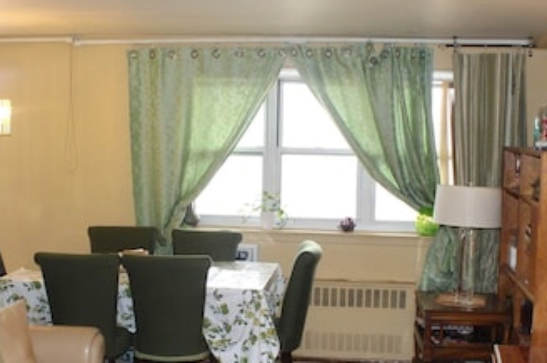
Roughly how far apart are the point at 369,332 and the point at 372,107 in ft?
5.41

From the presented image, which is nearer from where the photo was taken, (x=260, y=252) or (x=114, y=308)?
(x=114, y=308)

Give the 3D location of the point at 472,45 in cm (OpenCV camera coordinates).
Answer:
(142, -97, 584)

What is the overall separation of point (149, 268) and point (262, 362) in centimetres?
88

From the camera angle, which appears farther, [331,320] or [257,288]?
[331,320]

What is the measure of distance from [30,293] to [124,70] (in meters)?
2.00

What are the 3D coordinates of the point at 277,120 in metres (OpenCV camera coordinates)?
(0.03, -0.46, 6.22)

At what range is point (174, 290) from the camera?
457 centimetres

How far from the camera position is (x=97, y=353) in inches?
157

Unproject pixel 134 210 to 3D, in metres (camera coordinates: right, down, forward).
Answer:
(-1.06, 0.22, 6.21)

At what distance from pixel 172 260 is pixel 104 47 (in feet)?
7.56

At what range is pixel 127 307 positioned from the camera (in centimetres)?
489

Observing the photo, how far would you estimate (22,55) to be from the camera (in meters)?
6.24

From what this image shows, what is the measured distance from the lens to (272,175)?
20.5ft

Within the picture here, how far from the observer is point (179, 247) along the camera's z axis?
18.8 feet

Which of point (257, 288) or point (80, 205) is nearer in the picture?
point (257, 288)

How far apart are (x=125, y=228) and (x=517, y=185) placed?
2.71 metres

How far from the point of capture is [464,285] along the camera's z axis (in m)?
5.52

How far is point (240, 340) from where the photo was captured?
4767 millimetres

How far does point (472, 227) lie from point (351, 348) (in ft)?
4.55

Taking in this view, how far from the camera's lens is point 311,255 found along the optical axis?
15.9 ft
